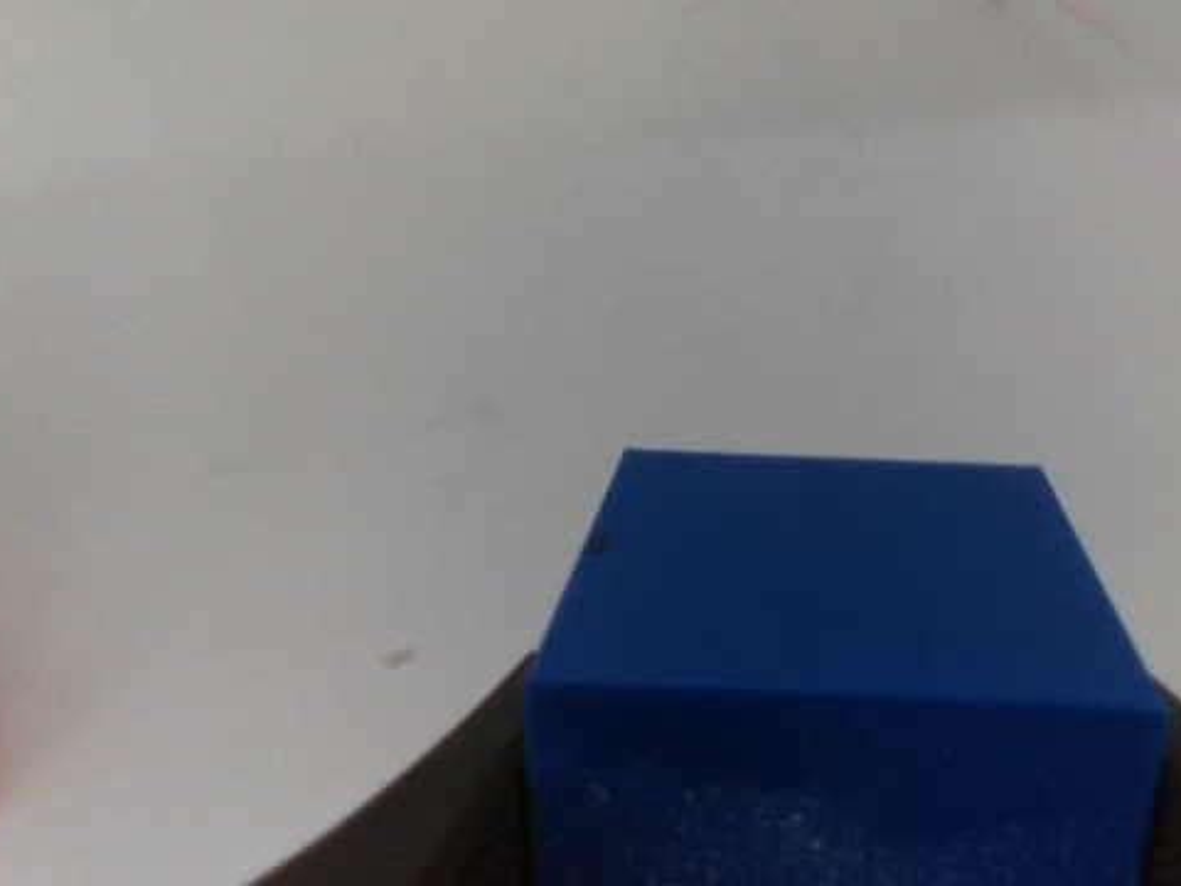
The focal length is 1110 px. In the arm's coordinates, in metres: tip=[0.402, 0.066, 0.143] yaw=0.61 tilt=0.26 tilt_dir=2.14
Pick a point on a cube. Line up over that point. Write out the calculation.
Cube: at (840, 663)
Going straight down, the gripper lands at: (812, 749)
Offset right in the image ~ 0.001 m
Offset up in the image ~ 0.015 m
Image right, in the arm's axes = (cos(yaw), sin(yaw)) = (cos(0.61), sin(0.61)) = (0.820, 0.573)
Image up, in the arm's axes = (-sin(yaw), cos(yaw)) = (-0.573, 0.820)
Move = offset right * image right + offset up * image up = 0.001 * (0.820, 0.573) + 0.015 * (-0.573, 0.820) = (-0.008, 0.013) m
New position = tip + move = (0.402, 0.066) + (-0.008, 0.013) = (0.394, 0.079) m
Length of the move = sqrt((-0.008)**2 + 0.013**2) = 0.015 m
Lined up to begin with (within 0.02 m)? 0.015 < 0.02, so yes
